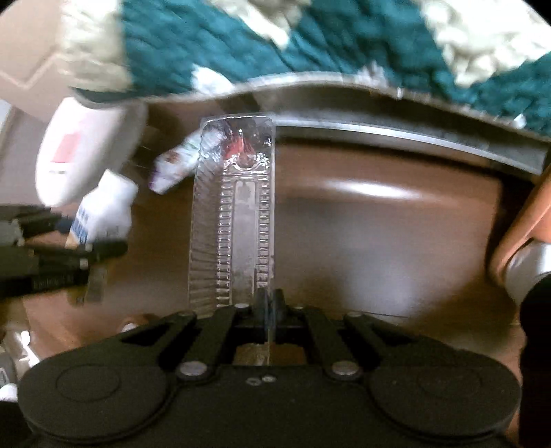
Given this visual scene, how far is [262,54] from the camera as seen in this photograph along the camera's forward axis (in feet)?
0.508

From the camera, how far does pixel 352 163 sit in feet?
1.202

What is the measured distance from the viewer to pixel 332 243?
0.356 meters

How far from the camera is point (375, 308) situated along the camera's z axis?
32.7 cm

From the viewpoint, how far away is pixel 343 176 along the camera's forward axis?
0.366 m

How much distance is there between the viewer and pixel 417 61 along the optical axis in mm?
121

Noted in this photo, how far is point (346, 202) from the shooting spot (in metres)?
0.360

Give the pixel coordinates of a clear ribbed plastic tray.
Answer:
(234, 214)

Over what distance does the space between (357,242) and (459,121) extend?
0.218 meters

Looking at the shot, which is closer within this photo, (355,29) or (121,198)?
(355,29)

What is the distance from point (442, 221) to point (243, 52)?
341 millimetres

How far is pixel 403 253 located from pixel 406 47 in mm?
280

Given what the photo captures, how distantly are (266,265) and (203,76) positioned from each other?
0.512 ft

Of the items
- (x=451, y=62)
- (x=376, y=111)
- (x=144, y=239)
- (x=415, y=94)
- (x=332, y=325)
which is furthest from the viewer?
(x=144, y=239)

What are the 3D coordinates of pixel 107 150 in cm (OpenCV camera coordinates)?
(-22.4, -11.5, 28.2)

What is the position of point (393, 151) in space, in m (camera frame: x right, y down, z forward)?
(0.190, -0.129, 0.353)

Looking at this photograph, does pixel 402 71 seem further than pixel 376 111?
No

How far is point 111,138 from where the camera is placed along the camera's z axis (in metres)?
0.280
